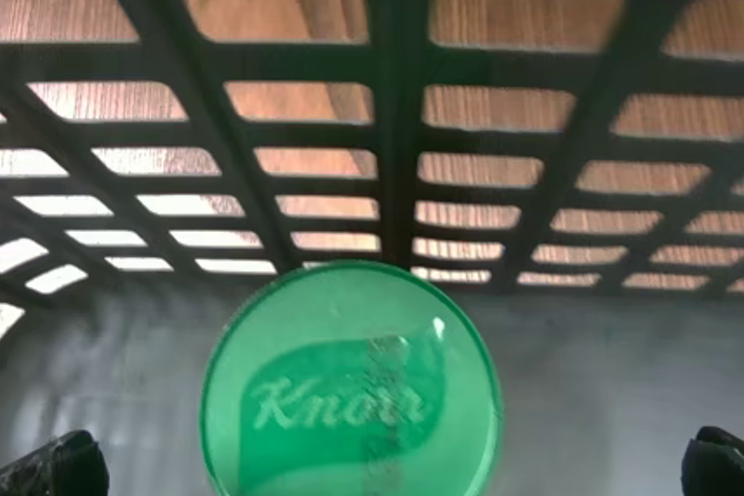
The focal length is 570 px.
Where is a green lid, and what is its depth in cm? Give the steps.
Position in the image: (352, 408)
Edges: (203, 452), (495, 379)
Apparent size = √((495 − 203)² + (452 − 379)²) = 301 px
Physical size ≈ 6.3 cm
Distance = focal length × physical size ÷ apparent size = 570 × 6.3 ÷ 301 = 11.9 cm
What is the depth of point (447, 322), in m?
0.12
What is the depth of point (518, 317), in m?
0.21
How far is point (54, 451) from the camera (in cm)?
8.1
